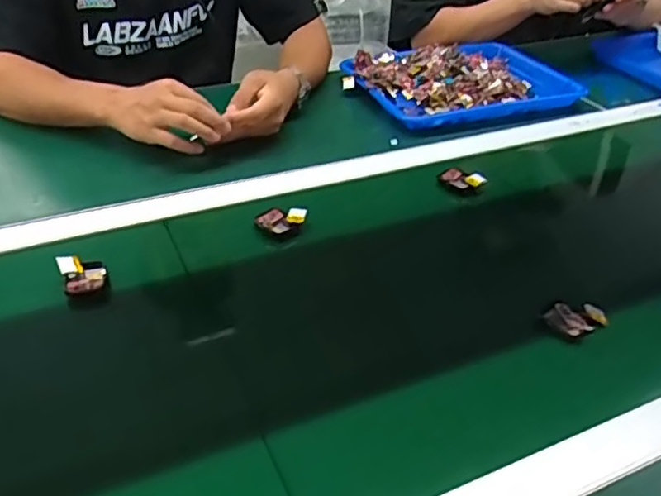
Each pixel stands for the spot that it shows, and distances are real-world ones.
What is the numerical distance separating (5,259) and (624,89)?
39.70 inches

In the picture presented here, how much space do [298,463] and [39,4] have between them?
2.392 ft

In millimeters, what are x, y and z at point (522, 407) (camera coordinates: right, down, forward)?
(209, 173, 674)

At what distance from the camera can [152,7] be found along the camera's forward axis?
3.145ft

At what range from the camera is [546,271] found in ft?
4.957

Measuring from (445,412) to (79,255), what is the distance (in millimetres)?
413

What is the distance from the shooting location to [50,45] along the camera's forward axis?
91.7 cm

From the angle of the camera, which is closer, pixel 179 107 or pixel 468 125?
pixel 179 107

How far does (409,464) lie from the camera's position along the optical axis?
0.667 m

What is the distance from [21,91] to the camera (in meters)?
0.806

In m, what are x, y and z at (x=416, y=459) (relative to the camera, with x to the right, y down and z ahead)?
(0.093, 0.228, 0.669)

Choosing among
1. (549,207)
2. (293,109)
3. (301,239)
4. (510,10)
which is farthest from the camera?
(549,207)

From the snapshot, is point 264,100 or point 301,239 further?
point 264,100

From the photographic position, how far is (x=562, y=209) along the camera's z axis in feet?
4.561

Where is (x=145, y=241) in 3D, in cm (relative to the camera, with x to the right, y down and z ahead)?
(-18.9, -0.6, 62.9)

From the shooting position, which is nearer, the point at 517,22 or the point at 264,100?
the point at 264,100

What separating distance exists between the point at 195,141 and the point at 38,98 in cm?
21.9

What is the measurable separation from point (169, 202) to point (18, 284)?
0.639 ft

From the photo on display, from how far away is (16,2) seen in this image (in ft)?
2.860

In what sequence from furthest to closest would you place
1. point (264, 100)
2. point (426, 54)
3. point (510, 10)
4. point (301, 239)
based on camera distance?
point (510, 10) → point (426, 54) → point (264, 100) → point (301, 239)

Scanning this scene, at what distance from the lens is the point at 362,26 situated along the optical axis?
2299mm

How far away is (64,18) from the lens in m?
0.905

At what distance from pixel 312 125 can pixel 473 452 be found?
0.482 meters
